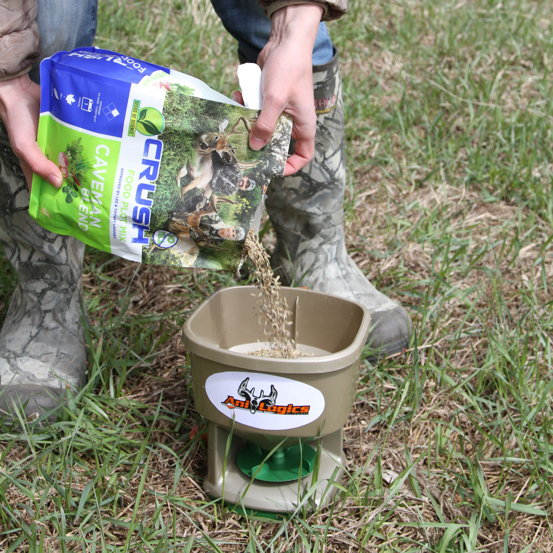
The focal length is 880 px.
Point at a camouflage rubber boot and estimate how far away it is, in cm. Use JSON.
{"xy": [324, 223], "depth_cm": 127.8}
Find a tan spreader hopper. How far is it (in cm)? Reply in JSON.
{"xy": [275, 395], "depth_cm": 92.4}
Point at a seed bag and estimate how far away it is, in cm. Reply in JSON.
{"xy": [150, 162], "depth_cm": 95.0}
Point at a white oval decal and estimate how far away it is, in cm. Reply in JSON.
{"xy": [265, 400], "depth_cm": 92.8}
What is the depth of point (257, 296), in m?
1.09
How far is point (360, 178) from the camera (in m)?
1.67
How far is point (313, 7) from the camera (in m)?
0.96
